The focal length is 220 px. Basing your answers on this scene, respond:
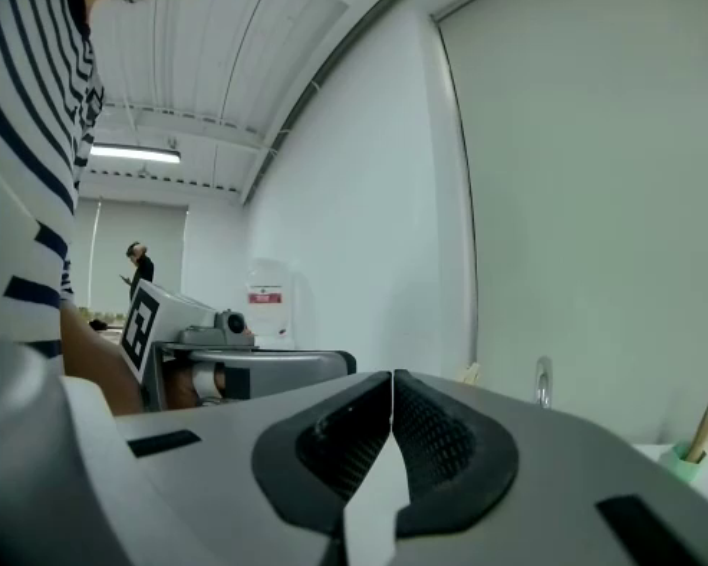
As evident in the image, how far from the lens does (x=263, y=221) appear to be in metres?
2.300

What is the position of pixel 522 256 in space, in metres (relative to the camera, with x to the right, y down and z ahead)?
(0.436, -0.064, 0.460)

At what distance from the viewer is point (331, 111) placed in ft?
3.573

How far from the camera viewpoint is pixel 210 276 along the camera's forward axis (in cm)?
334.9

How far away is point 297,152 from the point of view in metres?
1.518

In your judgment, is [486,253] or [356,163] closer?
[486,253]

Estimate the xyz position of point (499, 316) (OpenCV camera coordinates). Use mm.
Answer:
(394, 101, 513)

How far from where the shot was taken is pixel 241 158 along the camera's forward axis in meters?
2.571

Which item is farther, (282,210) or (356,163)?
(282,210)

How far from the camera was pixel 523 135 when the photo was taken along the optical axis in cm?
42.0

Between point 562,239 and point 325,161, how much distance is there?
1.127m

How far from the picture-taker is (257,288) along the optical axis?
1.205 m

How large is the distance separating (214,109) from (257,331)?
2186mm

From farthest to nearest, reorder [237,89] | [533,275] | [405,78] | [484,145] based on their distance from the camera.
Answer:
[237,89] > [405,78] > [484,145] > [533,275]

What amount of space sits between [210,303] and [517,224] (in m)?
4.032

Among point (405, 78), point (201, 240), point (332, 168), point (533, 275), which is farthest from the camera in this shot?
point (201, 240)

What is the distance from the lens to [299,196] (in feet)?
4.521

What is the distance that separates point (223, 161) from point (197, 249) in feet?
4.880

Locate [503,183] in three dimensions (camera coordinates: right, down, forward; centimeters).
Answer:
(42.2, -28.6, 48.9)

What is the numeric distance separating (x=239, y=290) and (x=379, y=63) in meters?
3.656

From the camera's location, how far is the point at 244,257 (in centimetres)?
351.9

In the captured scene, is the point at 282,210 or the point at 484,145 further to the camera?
the point at 282,210

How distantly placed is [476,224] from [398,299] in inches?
12.95
